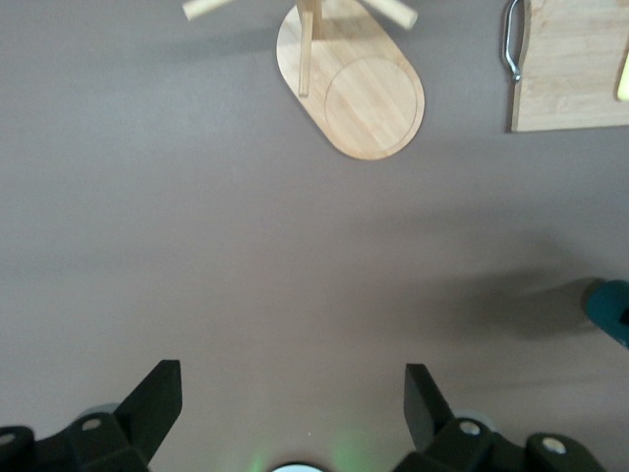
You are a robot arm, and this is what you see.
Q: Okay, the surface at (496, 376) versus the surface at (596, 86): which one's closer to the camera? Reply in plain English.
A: Looking at the surface at (496, 376) and the surface at (596, 86), the camera sits closer to the surface at (596, 86).
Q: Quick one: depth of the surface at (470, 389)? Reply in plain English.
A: The surface at (470, 389) appears at a camera distance of 63.0 cm.
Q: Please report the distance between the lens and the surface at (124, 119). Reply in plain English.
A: Looking through the camera, the surface at (124, 119) is about 51.0 cm away.
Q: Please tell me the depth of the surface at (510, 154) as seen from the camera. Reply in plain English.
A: Along the camera's viewing axis, the surface at (510, 154) is 51.6 cm out.
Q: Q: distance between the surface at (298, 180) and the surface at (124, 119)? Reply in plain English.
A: The distance from the surface at (298, 180) to the surface at (124, 119) is 24.8 cm.
